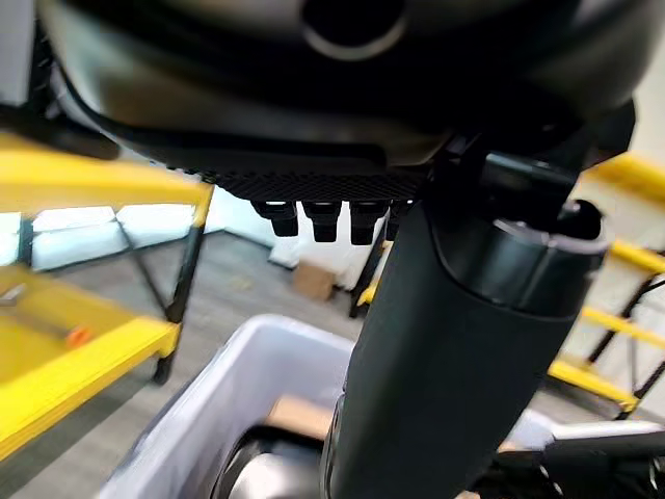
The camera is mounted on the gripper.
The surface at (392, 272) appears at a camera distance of 0.078 m.
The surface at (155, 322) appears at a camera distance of 0.820 m.
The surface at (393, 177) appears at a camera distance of 0.067 m.
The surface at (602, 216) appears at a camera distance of 0.061 m.
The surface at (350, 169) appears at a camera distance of 0.062 m.
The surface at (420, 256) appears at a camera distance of 0.067 m.
